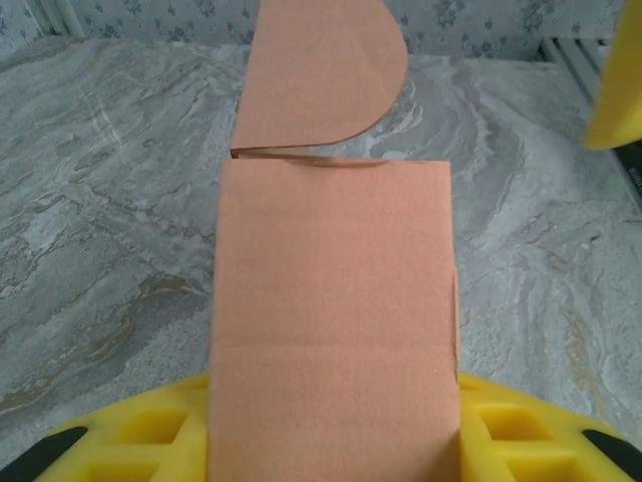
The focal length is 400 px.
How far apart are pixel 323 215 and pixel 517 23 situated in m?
0.612

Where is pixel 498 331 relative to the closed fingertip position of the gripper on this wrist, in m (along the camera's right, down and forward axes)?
(0.107, 0.022, 0.154)

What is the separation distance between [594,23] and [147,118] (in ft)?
1.914

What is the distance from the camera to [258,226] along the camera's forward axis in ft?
0.214

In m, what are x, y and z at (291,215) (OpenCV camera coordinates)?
(-0.006, -0.004, 0.065)

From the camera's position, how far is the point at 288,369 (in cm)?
6.2

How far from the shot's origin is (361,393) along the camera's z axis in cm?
6.1

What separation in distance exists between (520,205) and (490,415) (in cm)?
29.2

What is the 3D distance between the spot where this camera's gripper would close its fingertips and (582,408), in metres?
0.196

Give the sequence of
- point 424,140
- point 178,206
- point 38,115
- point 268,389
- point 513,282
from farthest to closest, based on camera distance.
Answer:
point 38,115 > point 424,140 > point 178,206 > point 513,282 > point 268,389

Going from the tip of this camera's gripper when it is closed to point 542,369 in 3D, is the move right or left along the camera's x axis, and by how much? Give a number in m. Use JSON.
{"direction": "right", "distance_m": 0.127}

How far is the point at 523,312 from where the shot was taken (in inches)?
10.10

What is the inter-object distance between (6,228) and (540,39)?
2.168 feet

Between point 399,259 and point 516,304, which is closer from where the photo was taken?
point 399,259

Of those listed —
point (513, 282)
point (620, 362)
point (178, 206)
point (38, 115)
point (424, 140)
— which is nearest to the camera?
point (620, 362)

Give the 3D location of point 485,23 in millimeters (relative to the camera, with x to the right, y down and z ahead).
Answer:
(219, -300, 537)

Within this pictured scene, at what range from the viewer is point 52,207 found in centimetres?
32.4

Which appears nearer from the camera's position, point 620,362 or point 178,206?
point 620,362

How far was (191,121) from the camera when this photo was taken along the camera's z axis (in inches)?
16.07

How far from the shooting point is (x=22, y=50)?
52.5cm

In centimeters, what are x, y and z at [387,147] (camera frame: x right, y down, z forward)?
(5.9, -9.0, 37.7)

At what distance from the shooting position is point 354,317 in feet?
0.207

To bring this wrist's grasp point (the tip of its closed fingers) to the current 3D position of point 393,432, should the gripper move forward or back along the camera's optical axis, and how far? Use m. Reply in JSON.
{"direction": "back", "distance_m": 0.032}

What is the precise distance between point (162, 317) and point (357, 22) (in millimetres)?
235

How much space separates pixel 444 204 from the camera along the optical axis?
0.218 ft

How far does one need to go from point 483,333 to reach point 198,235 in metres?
0.214

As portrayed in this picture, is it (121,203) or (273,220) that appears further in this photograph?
(121,203)
